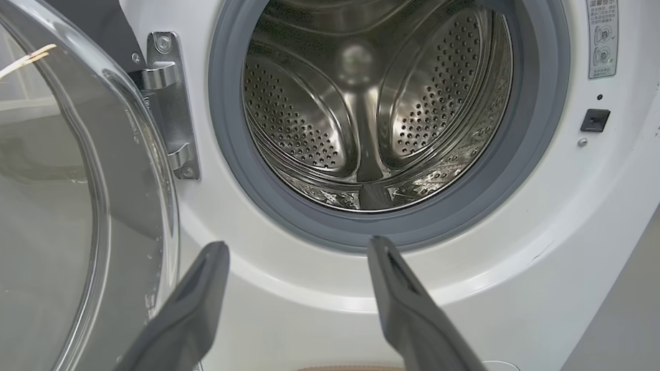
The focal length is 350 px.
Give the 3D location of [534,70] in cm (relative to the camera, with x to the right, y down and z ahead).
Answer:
(17.9, -10.0, 31.8)

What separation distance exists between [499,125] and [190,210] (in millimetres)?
327

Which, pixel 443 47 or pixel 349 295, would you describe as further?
pixel 443 47

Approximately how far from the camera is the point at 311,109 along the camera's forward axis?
63.8cm

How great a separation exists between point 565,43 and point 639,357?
25.61 inches

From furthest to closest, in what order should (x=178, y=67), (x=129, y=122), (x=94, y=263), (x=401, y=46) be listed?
1. (x=401, y=46)
2. (x=178, y=67)
3. (x=94, y=263)
4. (x=129, y=122)

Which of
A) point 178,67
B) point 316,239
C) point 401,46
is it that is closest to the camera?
point 178,67

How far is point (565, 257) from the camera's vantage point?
0.393 metres

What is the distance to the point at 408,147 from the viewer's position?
66.7 cm

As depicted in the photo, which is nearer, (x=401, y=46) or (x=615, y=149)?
(x=615, y=149)

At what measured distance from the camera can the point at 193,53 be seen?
29.3 centimetres

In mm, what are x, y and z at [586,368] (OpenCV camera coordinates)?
(438, 314, 615)

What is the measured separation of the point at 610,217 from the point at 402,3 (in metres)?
0.394

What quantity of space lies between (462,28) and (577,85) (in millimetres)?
303

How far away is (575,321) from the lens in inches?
17.46

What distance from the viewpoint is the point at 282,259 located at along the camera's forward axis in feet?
1.320

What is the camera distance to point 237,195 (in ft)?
1.179

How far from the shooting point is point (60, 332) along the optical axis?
219 mm

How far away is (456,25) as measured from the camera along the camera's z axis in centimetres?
57.5

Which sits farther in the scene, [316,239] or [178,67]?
[316,239]

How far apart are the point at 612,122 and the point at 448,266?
213 millimetres

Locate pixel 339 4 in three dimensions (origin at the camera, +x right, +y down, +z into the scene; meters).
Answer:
(0.014, -0.273, 0.537)

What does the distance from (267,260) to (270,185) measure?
9.7 centimetres
